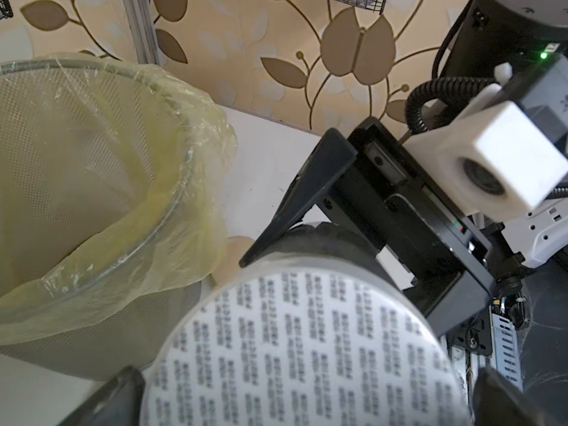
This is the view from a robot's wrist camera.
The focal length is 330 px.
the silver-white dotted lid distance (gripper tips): 0.7 inches
